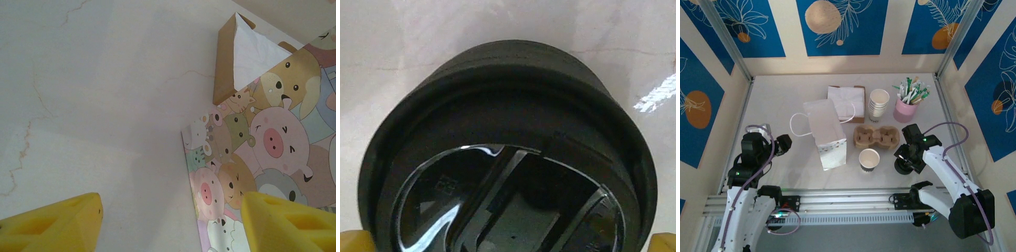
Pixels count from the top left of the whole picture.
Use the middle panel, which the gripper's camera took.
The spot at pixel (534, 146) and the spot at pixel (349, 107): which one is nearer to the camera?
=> The spot at pixel (534, 146)
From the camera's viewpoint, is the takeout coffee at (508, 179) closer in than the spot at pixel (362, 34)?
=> Yes
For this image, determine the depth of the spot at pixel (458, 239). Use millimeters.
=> About 91 mm
